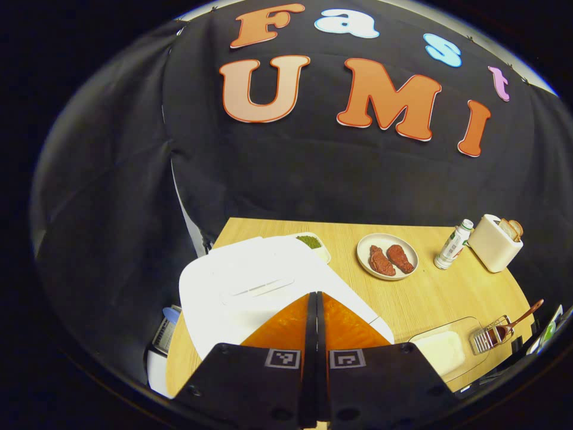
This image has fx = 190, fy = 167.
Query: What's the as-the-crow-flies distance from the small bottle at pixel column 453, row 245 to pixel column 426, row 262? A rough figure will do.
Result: 0.11 m
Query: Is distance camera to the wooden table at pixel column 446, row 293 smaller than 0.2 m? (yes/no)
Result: No
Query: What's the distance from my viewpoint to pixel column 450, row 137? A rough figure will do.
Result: 0.42 m
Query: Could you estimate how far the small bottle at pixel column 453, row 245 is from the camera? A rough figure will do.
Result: 0.40 m
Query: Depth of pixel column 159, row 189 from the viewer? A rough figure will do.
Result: 0.68 m
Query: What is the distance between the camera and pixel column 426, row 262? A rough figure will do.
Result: 0.44 m
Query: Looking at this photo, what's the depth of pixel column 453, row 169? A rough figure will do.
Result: 0.49 m
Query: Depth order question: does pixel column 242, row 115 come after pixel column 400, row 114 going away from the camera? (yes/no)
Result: Yes
